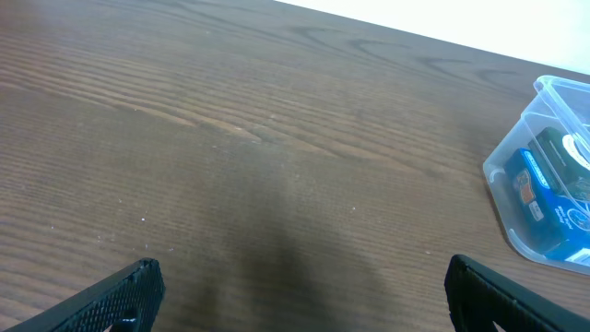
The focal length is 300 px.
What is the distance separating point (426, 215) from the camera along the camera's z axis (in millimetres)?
254

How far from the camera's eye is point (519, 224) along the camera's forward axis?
0.807ft

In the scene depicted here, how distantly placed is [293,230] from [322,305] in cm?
5.6

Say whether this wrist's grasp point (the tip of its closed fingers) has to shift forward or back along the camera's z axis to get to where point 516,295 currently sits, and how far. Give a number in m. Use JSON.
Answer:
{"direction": "back", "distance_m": 0.029}

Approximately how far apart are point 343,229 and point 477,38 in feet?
1.54

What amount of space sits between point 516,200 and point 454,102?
6.79 inches

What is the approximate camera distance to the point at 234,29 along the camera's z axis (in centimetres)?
41.3

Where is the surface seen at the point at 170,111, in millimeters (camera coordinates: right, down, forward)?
(-121, -53, 284)

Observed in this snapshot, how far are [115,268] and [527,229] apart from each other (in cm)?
30.2

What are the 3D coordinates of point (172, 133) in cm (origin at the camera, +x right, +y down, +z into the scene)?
(-11.1, -3.0, 26.6)

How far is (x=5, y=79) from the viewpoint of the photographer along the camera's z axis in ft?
0.90

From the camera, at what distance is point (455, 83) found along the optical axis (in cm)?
42.0

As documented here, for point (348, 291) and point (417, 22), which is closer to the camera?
point (348, 291)

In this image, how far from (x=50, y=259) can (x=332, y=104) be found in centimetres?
27.5

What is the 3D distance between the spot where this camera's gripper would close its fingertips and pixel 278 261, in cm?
11.5

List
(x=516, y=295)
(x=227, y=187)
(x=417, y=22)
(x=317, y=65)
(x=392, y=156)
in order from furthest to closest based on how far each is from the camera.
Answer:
(x=417, y=22), (x=317, y=65), (x=392, y=156), (x=227, y=187), (x=516, y=295)

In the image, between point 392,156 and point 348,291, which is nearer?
point 348,291

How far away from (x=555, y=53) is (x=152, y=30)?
644mm

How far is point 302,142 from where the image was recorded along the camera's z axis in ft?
0.94

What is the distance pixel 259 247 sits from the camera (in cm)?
20.9

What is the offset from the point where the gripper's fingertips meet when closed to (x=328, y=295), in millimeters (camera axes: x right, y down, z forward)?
(21, 51, 100)

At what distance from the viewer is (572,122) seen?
0.21m

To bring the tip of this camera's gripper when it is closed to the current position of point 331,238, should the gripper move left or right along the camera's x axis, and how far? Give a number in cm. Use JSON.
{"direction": "right", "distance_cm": 2.6}

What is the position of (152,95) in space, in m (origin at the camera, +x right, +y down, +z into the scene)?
(-0.143, -0.071, 0.295)

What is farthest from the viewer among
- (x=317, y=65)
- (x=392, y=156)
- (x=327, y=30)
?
(x=327, y=30)

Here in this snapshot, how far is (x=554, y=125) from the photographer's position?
239 mm

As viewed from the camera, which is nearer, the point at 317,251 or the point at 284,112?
the point at 317,251
